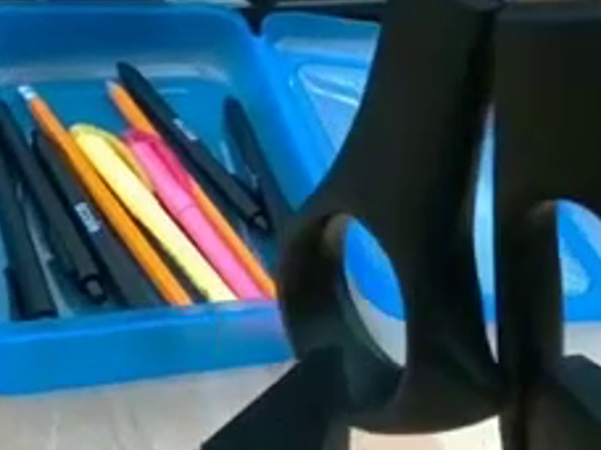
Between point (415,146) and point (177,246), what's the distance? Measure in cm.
23.8 cm
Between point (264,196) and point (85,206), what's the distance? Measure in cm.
7.4 cm
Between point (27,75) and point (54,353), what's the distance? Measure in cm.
19.7 cm
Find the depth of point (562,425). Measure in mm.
89 mm
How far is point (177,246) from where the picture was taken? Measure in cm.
33.8 cm
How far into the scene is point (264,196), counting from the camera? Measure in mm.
369 mm
